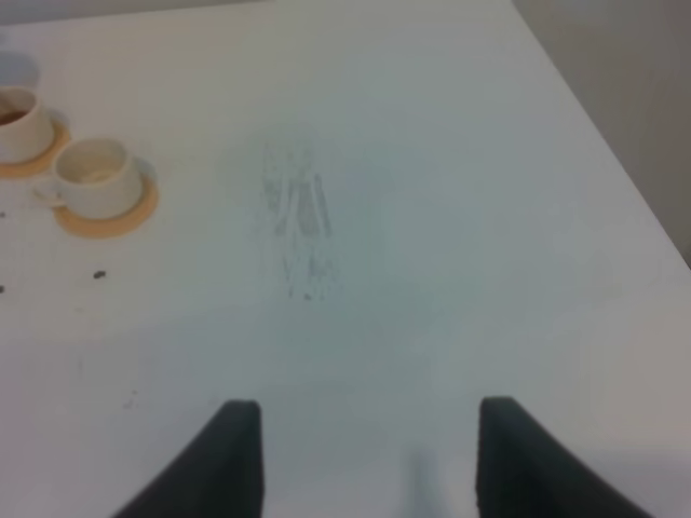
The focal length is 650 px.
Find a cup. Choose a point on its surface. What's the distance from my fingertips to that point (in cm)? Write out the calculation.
Where the fingertips would meet: pixel (368, 430), depth ≈ 12.0 cm
Cup: pixel (27, 134), depth ≈ 49.7 cm
Ahead = object depth - fingertip depth = 49.7 - 12.0 = 37.7 cm
Right of the fingertips ≈ -24.3 cm
Down from the fingertips ≈ -12.8 cm
Distance = √(ahead² + right² + down²) = √(37.7² + (-24.3)² + (-12.8)²) = 46.6 cm
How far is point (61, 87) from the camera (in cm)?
59.2
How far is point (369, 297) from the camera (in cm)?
44.2
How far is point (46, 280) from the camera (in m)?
0.451
